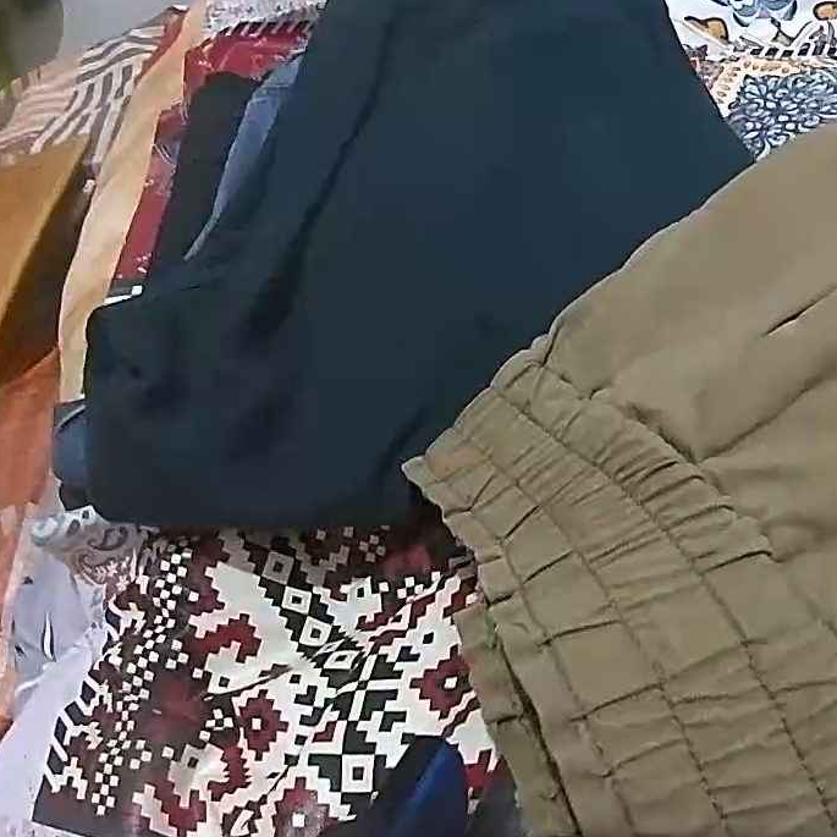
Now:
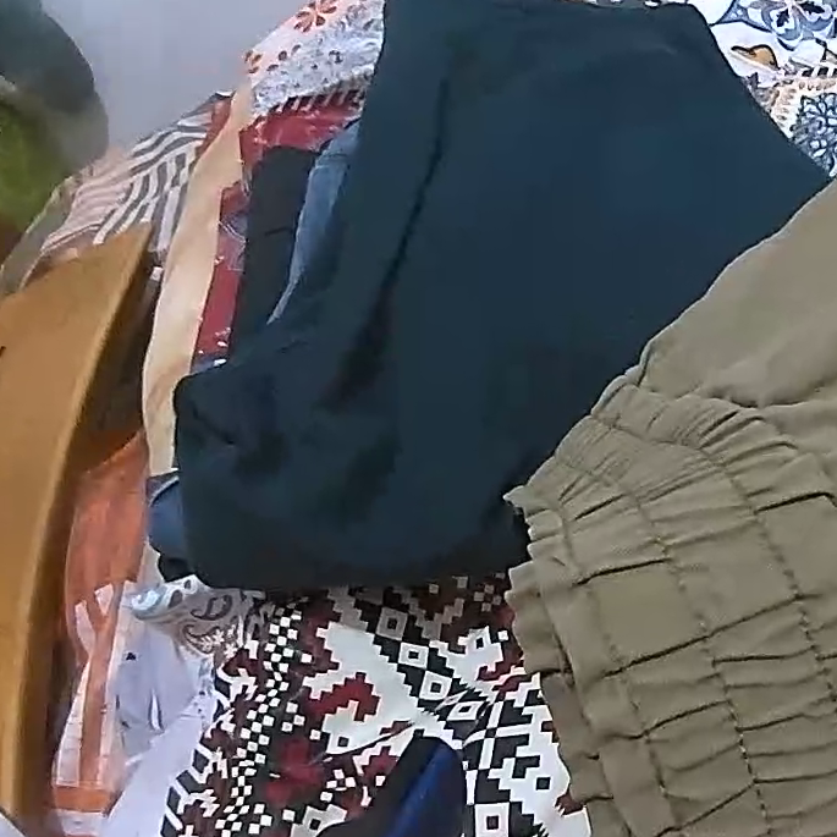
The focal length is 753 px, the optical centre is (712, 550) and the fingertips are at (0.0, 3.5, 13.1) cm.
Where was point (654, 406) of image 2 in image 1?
[567, 400]
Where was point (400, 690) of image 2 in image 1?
[281, 634]
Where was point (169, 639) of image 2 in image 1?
[65, 567]
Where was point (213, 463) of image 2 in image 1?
[119, 396]
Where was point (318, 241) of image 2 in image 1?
[244, 176]
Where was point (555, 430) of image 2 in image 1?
[456, 392]
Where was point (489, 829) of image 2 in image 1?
[354, 779]
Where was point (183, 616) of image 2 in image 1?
[80, 545]
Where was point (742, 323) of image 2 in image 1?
[655, 312]
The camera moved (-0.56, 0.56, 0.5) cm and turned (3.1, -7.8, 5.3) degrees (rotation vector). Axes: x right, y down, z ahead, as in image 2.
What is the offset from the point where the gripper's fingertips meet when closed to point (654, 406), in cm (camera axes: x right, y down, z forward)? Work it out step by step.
In image 1: (567, 400)
Lens distortion: too large to triangulate
Estimated depth ≈ 17.7 cm
Right of the camera = (x - centre x) × depth / focal length = (654 - 712) × 17.7 / 753 = -1.4 cm
Down from the camera = (y - centre y) × depth / focal length = (406 - 550) × 17.7 / 753 = -3.4 cm
Offset = (right, down, depth) - fingertips = (-1.4, -3.4, 17.7) - (0.0, 3.5, 13.1) = (-1.4, -6.9, 4.6) cm
Between the fingers? no
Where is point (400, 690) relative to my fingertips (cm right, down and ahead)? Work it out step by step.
In image 1: (281, 634)
Lens distortion: too large to triangulate
Estimated depth ≈ 22.7 cm
Right of the camera ≈ -10.2 cm
Down from the camera ≈ 4.6 cm
Offset = (right, down, depth) - fingertips = (-10.2, 4.6, 22.7) - (0.0, 3.5, 13.1) = (-10.2, 1.1, 9.6) cm
Between the fingers? no
